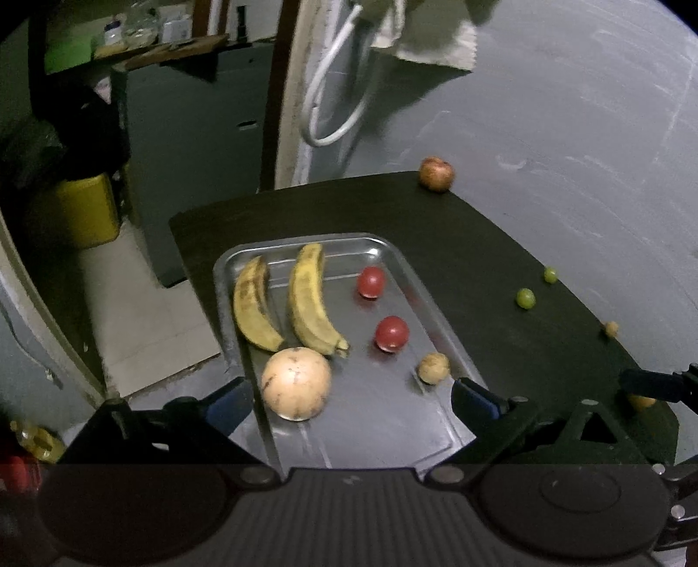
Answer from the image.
Ignoring how they appear in the image, which is bigger: the round tan fruit at column 297, row 384 or the small brown fruit at column 433, row 367?
Options: the small brown fruit | the round tan fruit
the round tan fruit
If the robot picked up the small brown fruit at column 433, row 367, would it need to carry it left or right to reach the round tan fruit at column 297, row 384?
Options: left | right
left
To be horizontally centred in the wrist-camera photo, does the grey cabinet at column 196, row 166 need to move right or left?
Options: left | right
right
From the viewpoint of the camera, is the steel tray at column 416, row 311 to the right or left of the grey cabinet at column 196, row 166?
Options: right | left
right
The steel tray at column 416, row 311 is fixed in place. Closer to the camera or farther from it: which way does the grey cabinet at column 196, row 166 have to go to reach it?
Options: closer | farther
closer
hey, quick one: if someone slid the grey cabinet at column 196, row 166 over to the small brown fruit at column 433, row 367, would it be getting closer to the camera or farther from it?
Options: farther | closer
closer
Would you say the round tan fruit at column 297, row 384 is farther from the viewer than the grey cabinet at column 196, row 166, or closer to the viewer?
Options: closer | farther
closer
